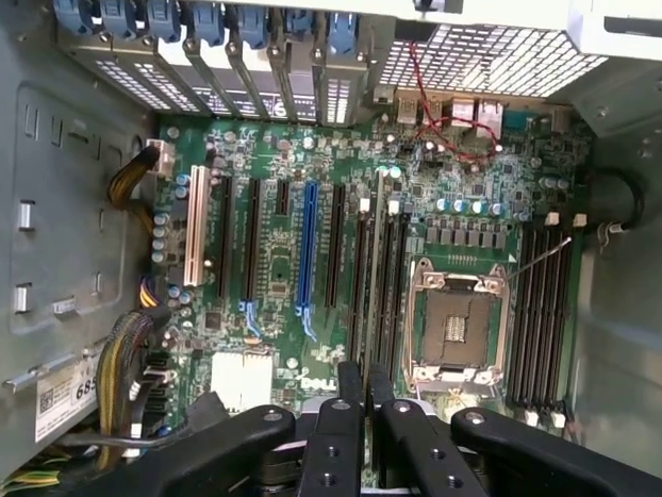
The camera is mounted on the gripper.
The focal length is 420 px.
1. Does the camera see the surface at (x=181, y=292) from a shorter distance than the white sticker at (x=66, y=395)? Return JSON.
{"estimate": false}
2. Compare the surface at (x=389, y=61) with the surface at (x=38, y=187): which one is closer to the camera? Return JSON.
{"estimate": "surface at (x=38, y=187)"}
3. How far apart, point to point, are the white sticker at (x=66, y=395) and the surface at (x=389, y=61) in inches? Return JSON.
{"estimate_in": 10.3}
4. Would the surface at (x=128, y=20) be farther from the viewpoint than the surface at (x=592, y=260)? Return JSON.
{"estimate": false}
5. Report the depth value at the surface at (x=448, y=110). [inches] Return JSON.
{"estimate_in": 11.4}
